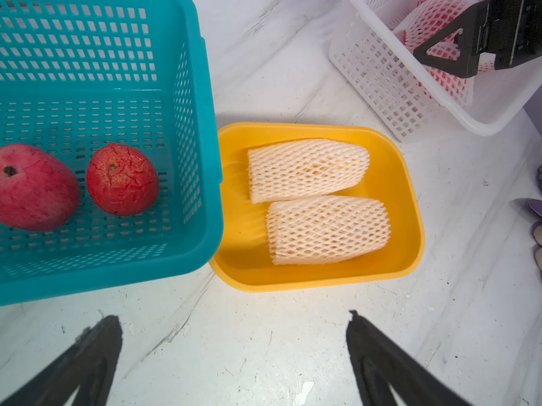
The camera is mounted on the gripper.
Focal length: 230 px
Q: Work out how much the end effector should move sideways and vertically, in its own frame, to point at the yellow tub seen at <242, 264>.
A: To line the gripper up with the yellow tub seen at <242, 264> in its own frame, it should move 0.5 cm to the right and 9.7 cm down.
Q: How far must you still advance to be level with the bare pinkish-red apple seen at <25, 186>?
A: About 11.4 cm.
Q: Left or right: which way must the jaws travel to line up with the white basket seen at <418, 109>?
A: Right, no doubt.
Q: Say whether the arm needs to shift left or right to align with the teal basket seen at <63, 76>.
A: Left, no doubt.
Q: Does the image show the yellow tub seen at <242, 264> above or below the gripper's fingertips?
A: The yellow tub seen at <242, 264> appears above the gripper's fingertips in the image.
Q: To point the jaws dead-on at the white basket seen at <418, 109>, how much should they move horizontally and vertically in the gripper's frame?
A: Move 24.2 cm to the right and 5.2 cm up.
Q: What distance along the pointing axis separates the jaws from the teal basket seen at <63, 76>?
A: Around 24.7 cm to go.
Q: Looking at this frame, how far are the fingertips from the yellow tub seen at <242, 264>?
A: Distance is 17.6 cm.
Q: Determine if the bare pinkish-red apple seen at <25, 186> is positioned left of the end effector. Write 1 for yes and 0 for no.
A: 1
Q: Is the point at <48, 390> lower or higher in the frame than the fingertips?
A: The point at <48, 390> is lower in the frame.
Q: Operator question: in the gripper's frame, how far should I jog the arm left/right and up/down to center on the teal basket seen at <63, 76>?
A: In the gripper frame, pointing the fingers straight at the teal basket seen at <63, 76> calls for a shift of 21.0 cm to the left and 8.8 cm up.
